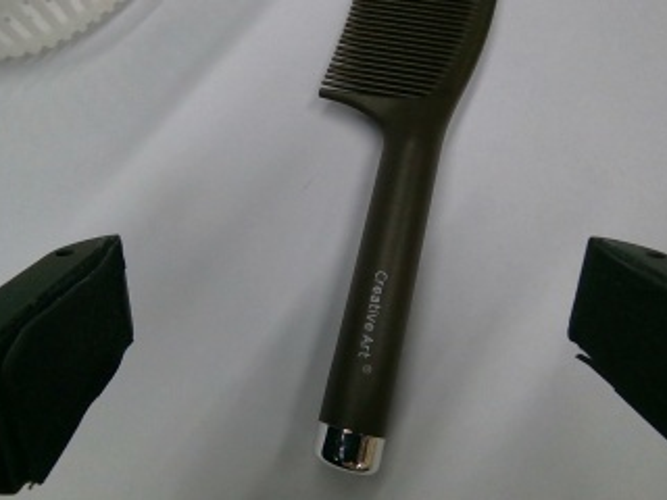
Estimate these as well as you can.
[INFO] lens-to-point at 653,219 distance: 15.7 cm
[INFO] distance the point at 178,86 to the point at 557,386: 16.5 cm
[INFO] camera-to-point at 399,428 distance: 13.9 cm
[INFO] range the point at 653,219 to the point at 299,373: 13.1 cm
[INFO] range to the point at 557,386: 14.3 cm
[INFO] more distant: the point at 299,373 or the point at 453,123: the point at 453,123
